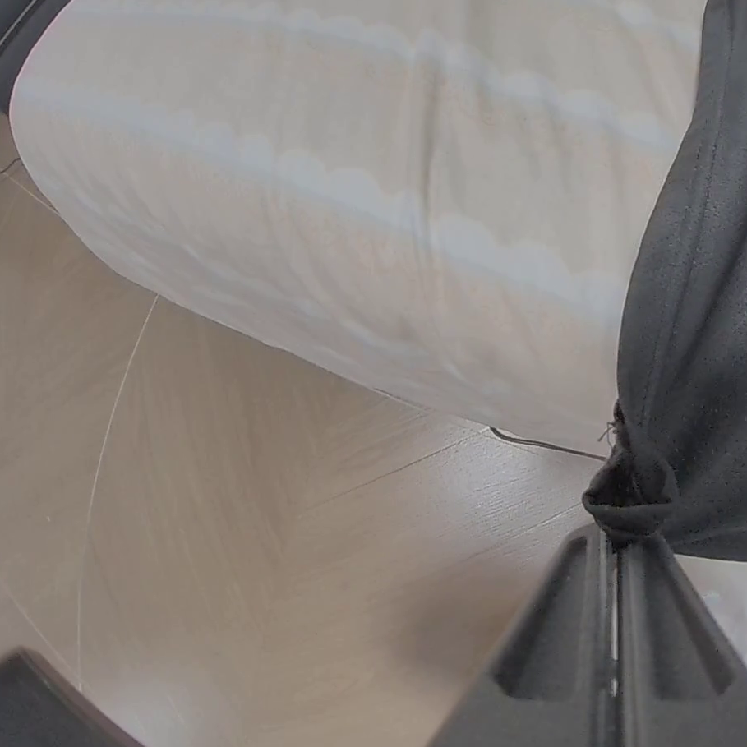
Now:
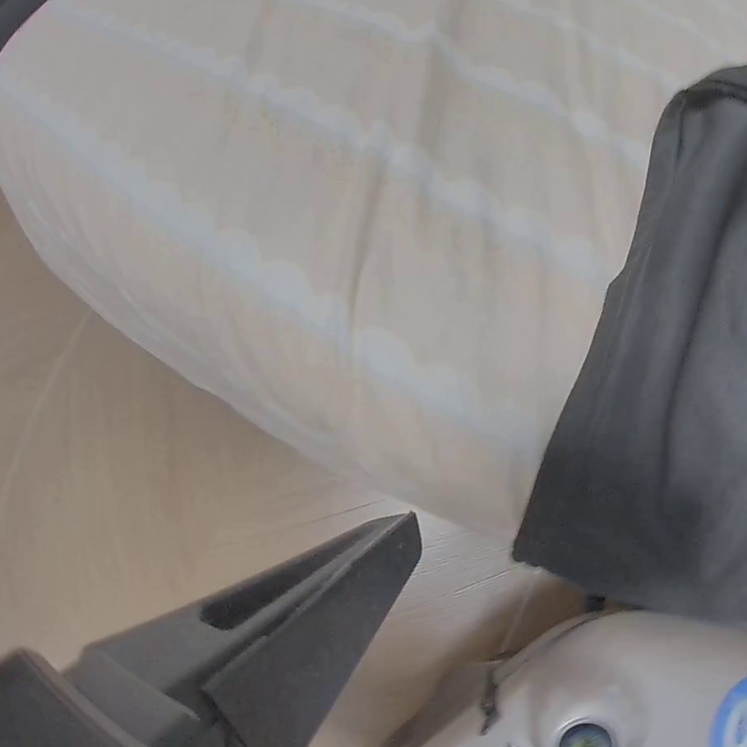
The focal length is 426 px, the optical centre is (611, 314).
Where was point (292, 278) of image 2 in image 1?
[360, 183]
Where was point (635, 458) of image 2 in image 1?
[730, 321]
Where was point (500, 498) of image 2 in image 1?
[593, 378]
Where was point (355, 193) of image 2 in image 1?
[413, 97]
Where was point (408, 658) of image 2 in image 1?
[497, 593]
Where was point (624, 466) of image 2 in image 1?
[720, 329]
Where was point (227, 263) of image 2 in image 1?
[291, 181]
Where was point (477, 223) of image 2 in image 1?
[541, 109]
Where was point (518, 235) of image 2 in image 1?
[583, 116]
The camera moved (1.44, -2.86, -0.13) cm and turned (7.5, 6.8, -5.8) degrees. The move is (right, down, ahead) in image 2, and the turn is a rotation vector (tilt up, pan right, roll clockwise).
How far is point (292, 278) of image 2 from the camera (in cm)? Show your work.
Match in image 1: (360, 183)
Lens distortion: too large to triangulate
Estimated depth ≈ 14.2 cm
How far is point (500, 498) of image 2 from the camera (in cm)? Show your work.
Match in image 1: (593, 378)
Lens distortion: too large to triangulate
Estimated depth ≈ 15.5 cm
